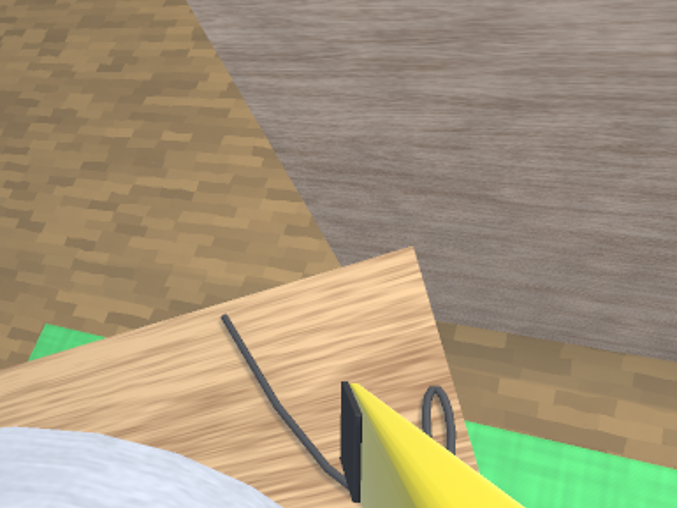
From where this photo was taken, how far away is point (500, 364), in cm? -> 119.2
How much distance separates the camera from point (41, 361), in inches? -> 20.5
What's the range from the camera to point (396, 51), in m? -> 0.663
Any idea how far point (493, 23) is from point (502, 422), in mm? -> 720
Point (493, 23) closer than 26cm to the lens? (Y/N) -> N
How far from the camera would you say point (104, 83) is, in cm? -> 179.8
